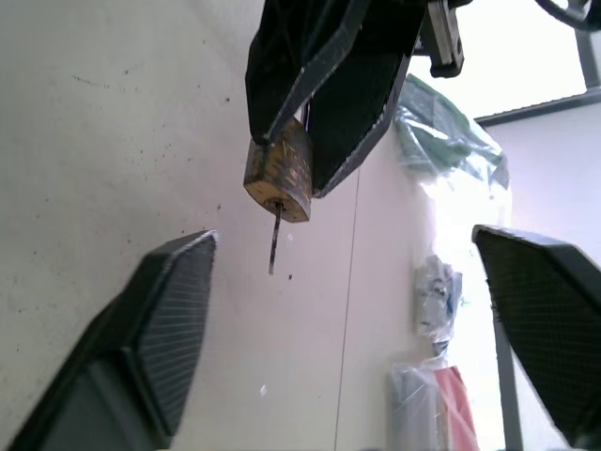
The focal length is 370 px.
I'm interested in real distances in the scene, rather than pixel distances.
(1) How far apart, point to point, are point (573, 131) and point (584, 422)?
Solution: That's roughly 93.5 centimetres.
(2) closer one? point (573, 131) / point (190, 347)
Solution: Point (190, 347), I think.
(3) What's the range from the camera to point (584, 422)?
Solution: I'd say 6.5 centimetres.
